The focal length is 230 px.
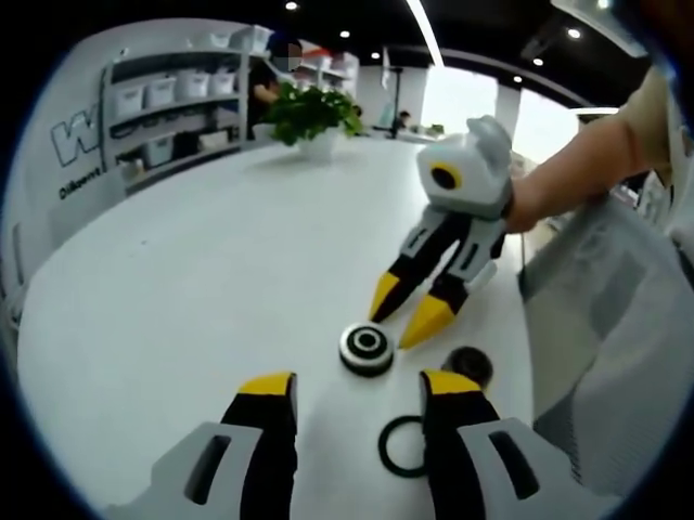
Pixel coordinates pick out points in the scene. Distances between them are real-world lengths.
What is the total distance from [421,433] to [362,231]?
27.7 centimetres

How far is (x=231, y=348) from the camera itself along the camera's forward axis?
0.17m

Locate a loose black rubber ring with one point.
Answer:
[403,446]

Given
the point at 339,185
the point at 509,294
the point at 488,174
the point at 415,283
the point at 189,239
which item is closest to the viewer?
the point at 488,174

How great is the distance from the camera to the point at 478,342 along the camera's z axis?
0.614 ft

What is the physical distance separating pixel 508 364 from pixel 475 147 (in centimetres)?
18.9

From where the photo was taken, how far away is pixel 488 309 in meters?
0.22

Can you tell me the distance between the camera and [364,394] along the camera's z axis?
0.15 metres

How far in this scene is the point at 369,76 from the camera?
12.138 feet

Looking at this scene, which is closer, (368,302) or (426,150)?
(426,150)

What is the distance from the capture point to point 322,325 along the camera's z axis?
199 millimetres

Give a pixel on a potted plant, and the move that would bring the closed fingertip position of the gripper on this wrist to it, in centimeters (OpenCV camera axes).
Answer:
(309, 114), offset (-14.8, -54.3, 49.5)

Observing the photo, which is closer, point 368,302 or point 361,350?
point 361,350

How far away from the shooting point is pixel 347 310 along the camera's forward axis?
0.22 meters

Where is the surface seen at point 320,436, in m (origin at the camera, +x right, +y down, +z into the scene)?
(-0.023, 0.112, 0.121)

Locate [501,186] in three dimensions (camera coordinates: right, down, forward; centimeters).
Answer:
(11.4, -6.2, 14.6)

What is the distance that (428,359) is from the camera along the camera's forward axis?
175 millimetres

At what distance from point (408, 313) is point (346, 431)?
0.410ft

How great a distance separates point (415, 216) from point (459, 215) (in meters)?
0.21
